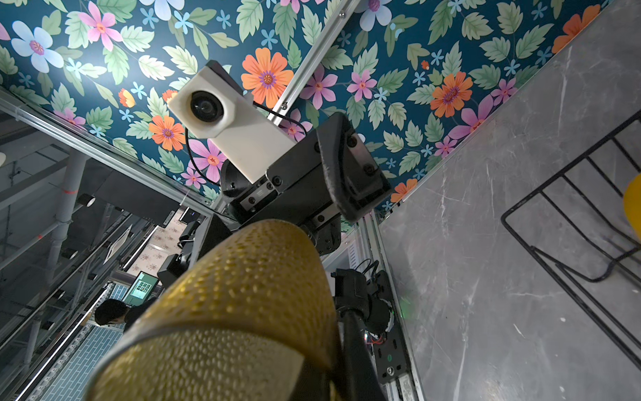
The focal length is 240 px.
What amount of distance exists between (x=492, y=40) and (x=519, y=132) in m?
0.203

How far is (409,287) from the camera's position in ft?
1.603

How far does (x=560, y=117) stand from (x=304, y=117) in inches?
19.84

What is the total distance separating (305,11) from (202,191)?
534mm

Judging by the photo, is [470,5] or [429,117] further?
[429,117]

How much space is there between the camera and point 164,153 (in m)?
0.669

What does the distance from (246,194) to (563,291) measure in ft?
1.315

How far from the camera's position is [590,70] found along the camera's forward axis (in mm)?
380

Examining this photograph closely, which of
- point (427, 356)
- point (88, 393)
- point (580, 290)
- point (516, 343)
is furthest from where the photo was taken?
point (427, 356)

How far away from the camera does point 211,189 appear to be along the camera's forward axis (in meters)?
0.725

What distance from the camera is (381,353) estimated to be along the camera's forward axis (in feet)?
1.499

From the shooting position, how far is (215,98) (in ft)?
0.517

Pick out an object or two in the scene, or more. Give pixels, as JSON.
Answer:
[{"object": "yellow mug", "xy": [640, 205]}, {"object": "tumbler", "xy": [237, 306]}]

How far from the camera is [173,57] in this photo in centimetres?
53.3

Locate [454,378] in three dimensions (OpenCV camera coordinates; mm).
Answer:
(200, 246, 350)

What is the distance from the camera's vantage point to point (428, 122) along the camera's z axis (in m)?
0.583

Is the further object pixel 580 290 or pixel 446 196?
pixel 446 196

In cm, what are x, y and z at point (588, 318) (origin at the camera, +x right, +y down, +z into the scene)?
(31.3, 12.9, 26.5)
